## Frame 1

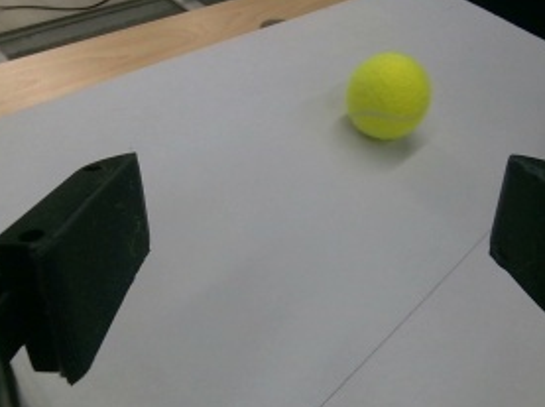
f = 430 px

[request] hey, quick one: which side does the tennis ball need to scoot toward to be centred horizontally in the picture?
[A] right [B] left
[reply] B
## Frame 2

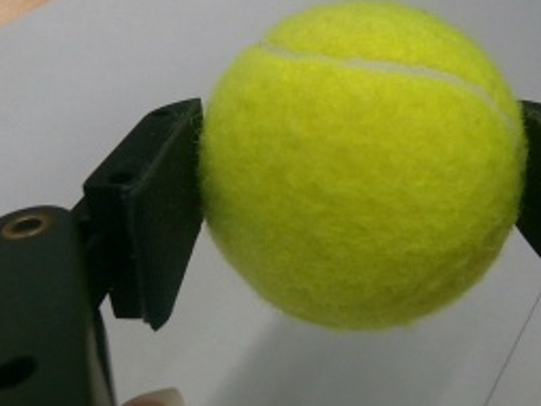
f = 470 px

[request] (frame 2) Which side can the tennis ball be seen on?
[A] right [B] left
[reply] A
